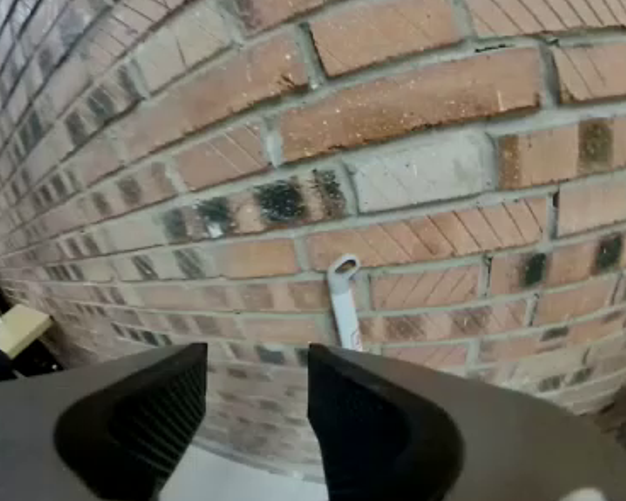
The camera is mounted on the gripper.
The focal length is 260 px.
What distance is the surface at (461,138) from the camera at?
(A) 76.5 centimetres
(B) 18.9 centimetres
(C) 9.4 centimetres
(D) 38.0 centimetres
B
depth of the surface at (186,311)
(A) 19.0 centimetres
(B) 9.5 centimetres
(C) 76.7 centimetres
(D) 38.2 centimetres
D
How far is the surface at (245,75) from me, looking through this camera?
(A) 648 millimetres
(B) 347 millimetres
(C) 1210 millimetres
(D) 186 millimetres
D
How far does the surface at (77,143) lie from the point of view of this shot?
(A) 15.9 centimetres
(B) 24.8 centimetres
B
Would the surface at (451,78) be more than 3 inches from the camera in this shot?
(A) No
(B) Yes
B
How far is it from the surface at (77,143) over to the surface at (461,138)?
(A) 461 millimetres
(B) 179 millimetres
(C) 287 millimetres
A
